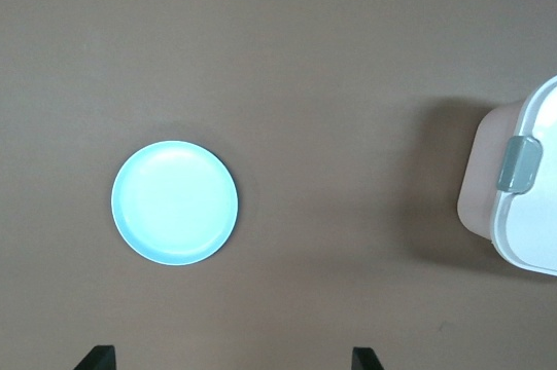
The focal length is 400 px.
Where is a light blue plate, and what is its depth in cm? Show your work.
Position in the image: (174, 194)
Edge pixels: (111, 202), (237, 202)
Size in the image = 237 − 111 = 126 px
Actual size ≈ 18.5 cm
Depth = focal length × actual size / size in the image = 400 × 18.5 / 126 = 58.7 cm
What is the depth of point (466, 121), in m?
0.60
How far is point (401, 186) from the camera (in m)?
0.61
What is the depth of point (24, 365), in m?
0.64
